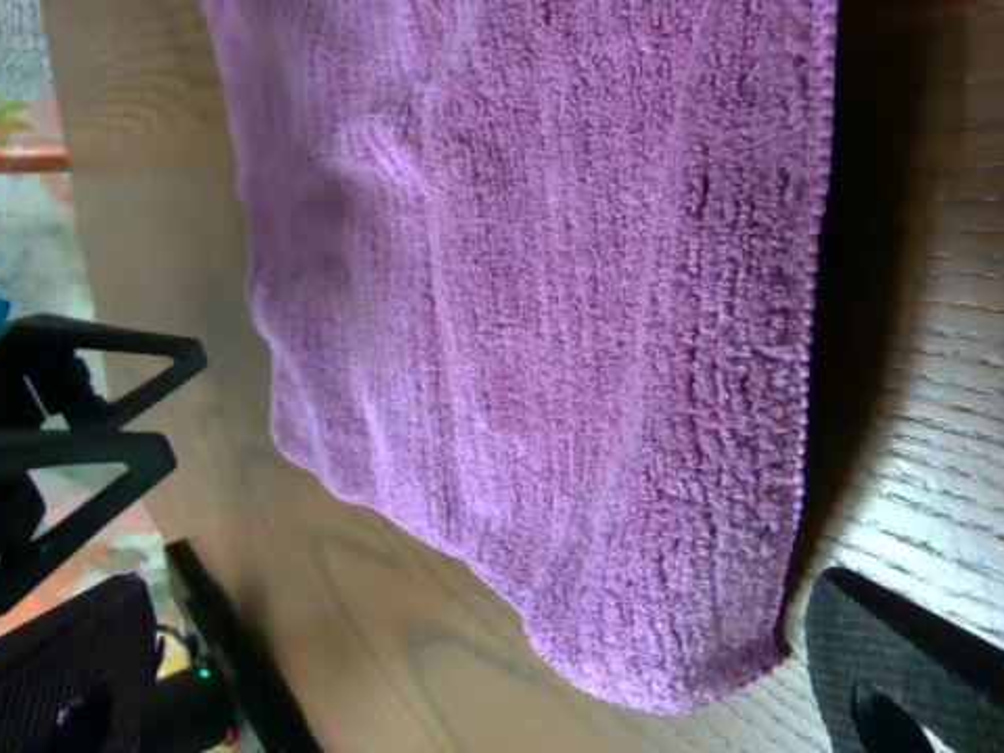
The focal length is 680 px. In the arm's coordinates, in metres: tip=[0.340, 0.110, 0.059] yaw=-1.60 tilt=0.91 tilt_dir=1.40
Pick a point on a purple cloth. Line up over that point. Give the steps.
Purple cloth: at (532, 168)
Where the gripper would land: (661, 525)
Offset right in the image ≈ -0.068 m
Offset up in the image ≈ 0.059 m
Image right, in the arm's axes = (cos(yaw), sin(yaw)) = (cos(-1.60), sin(-1.60)) = (-0.029, -1.000)
Image up, in the arm's axes = (-sin(yaw), cos(yaw)) = (1.000, -0.029)
Move = offset right · image right + offset up · image up = -0.068 · (-0.029, -1.000) + 0.059 · (1.000, -0.029) = (0.061, 0.066) m
Target = tip + move = (0.340, 0.110) + (0.061, 0.066) = (0.401, 0.176) m
Distance to move = √(0.061² + 0.066²) = 0.090 m
Lined up before moving (within 0.02 m)? 0.090 ≥ 0.02, so no
